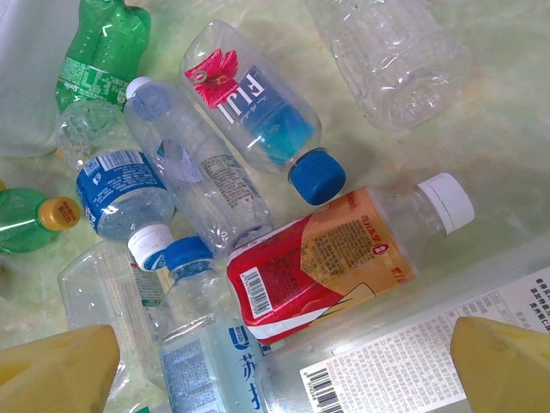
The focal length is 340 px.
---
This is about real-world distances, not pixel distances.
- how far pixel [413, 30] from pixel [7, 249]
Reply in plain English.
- The direct distance between pixel [413, 30] and pixel [7, 249] works out to 37.0cm.
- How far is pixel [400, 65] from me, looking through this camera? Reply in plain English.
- The camera is separated from pixel [400, 65] by 17.4cm.
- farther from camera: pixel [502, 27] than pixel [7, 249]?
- no
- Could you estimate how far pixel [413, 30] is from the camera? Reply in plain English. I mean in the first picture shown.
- Pixel [413, 30] sits 17.5cm from the camera.
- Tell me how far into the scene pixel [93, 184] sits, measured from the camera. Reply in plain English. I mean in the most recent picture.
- The photo places pixel [93, 184] at a depth of 24.0cm.
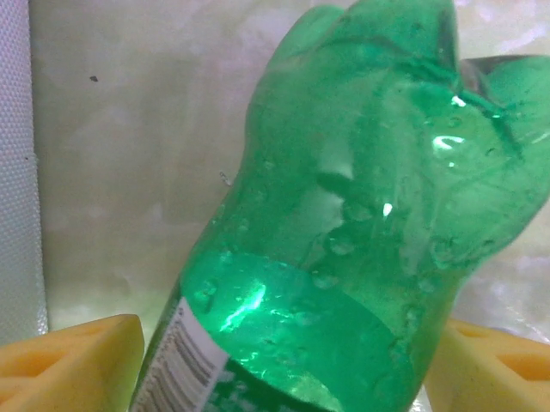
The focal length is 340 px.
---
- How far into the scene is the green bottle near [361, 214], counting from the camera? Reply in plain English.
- From the lens, the green bottle near [361, 214] is about 6.7cm away.
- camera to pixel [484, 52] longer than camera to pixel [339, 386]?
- yes
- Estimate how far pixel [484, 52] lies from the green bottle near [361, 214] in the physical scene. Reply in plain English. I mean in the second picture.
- The estimated distance from pixel [484, 52] to the green bottle near [361, 214] is 9.2cm.
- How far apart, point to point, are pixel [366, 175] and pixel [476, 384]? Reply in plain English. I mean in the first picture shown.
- The vector from pixel [366, 175] to pixel [476, 384] has a length of 16.1cm.
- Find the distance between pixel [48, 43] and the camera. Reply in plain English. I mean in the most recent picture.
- The camera depth at pixel [48, 43] is 10.7cm.
